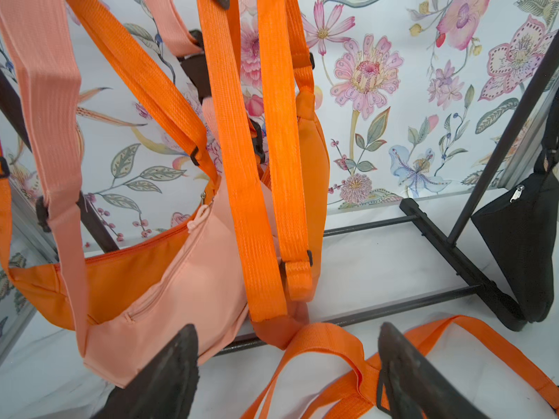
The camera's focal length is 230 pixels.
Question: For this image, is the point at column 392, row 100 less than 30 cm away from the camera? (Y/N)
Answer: N

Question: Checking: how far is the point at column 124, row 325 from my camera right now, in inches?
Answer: It's roughly 12.1 in from the lens.

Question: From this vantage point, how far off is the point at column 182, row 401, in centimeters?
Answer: About 8.5 cm from the camera.

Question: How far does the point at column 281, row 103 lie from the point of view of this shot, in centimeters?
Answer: 18.4 cm or so.

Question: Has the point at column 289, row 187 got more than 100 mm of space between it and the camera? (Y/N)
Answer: Y

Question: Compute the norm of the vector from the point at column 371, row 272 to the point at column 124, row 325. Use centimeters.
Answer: Straight line: 39.9 cm.

